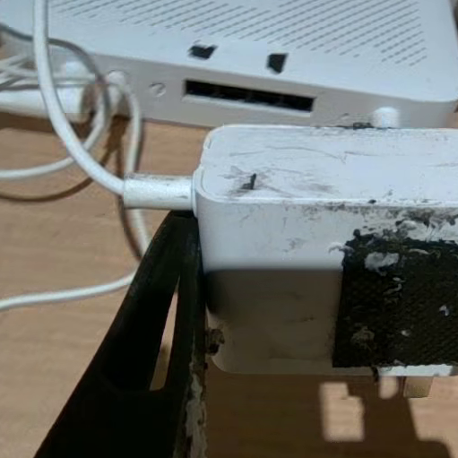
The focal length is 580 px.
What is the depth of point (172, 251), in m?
0.106
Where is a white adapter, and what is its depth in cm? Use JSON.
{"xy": [301, 188], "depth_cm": 10.1}
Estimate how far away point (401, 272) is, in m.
0.106
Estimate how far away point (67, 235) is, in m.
0.223
